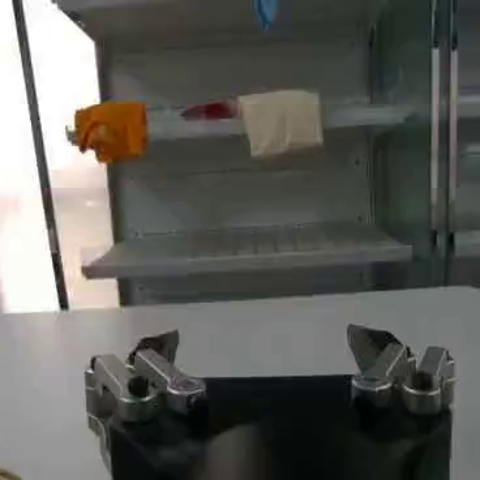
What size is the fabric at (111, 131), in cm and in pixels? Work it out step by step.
Actual span ~ 18.9 cm
Edge pixels: (75, 135), (146, 128)
Apparent span = sqrt((146 - 75)**2 + (135 - 128)**2) = 71 px
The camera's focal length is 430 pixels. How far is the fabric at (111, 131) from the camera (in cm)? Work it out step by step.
Distance from the camera = focal length * actual span / apparent span = 430 * 18.9 / 71 = 114.5 cm
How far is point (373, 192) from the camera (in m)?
1.486
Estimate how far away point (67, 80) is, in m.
1.648
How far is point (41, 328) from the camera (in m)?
0.578
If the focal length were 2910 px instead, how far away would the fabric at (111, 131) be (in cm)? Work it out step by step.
Distance from the camera = focal length * actual span / apparent span = 2910 * 18.9 / 71 = 774.6 cm
